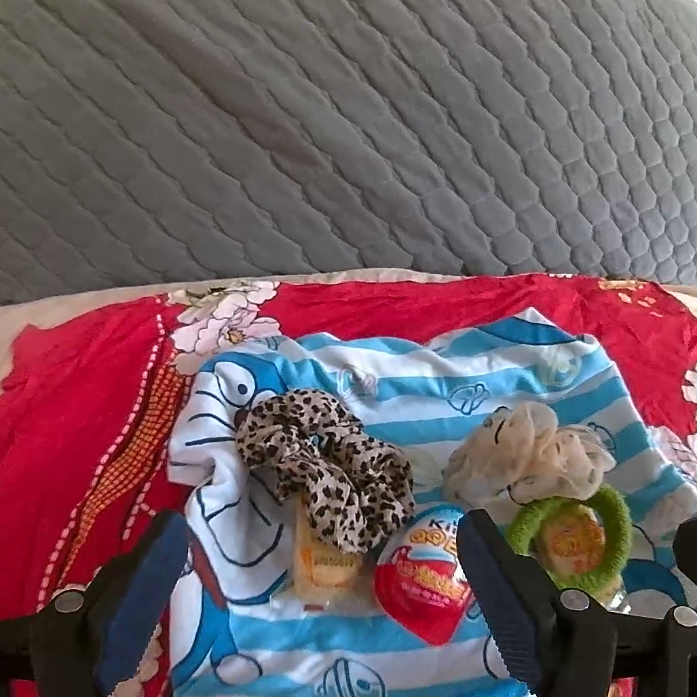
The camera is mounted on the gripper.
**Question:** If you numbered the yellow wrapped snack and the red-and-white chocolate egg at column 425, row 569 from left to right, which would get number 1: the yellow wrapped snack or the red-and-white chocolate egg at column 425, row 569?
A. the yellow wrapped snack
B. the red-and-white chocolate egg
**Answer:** A

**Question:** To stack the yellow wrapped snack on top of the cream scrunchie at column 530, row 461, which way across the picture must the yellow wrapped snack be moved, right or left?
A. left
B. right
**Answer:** B

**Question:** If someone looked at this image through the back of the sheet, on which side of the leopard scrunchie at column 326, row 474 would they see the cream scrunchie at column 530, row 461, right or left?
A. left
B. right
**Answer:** A

